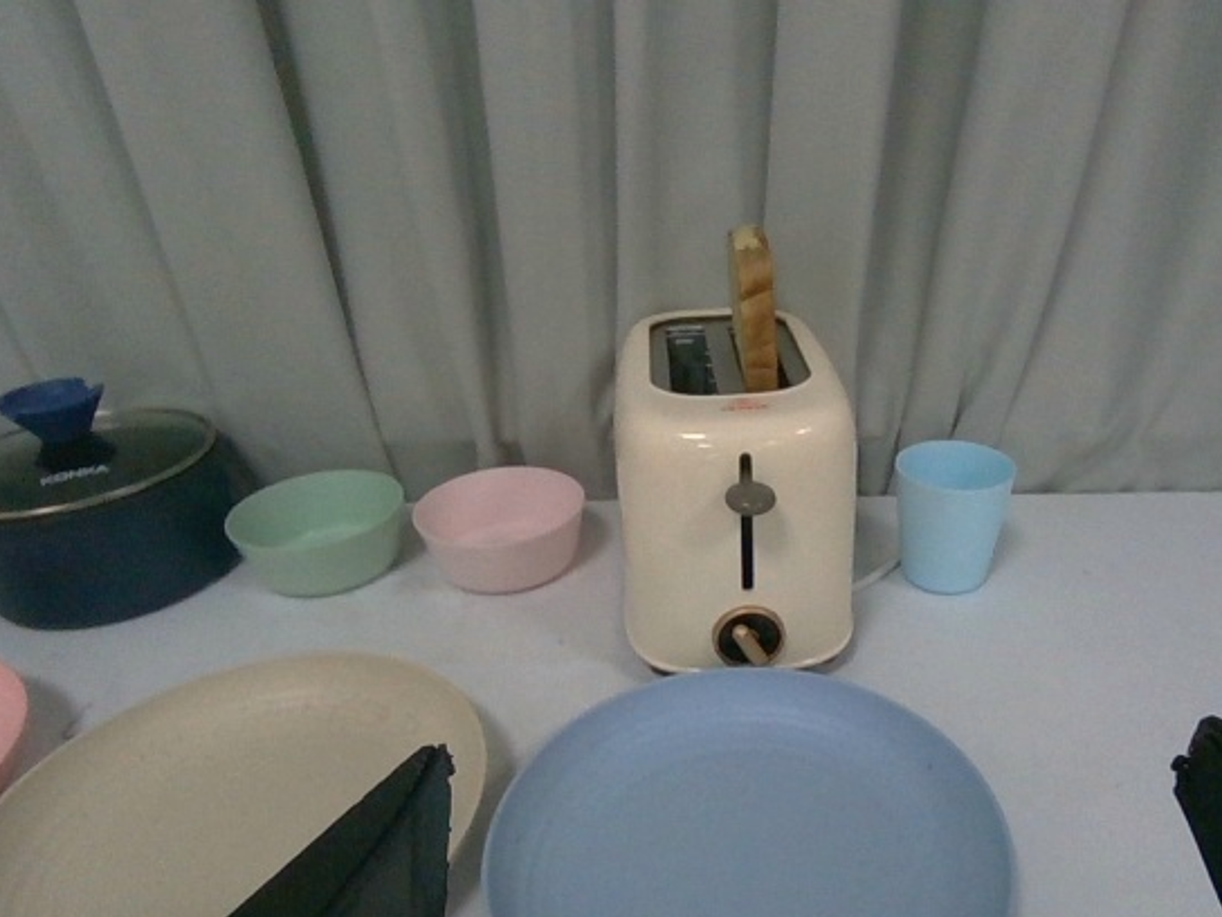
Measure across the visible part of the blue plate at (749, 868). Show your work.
True span ~ 22.1 cm
Edge pixels: (484, 874), (1014, 874)
Span in the image = 1014 - 484 = 530 px
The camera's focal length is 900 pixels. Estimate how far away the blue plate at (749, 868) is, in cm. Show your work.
Distance from the camera = focal length * true span / span in the image = 900 * 22.1 / 530 = 37.5 cm
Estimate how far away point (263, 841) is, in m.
0.417
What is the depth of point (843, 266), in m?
0.579
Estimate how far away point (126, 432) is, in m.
0.610
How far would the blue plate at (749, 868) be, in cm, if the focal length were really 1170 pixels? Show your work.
Distance from the camera = focal length * true span / span in the image = 1170 * 22.1 / 530 = 48.8 cm
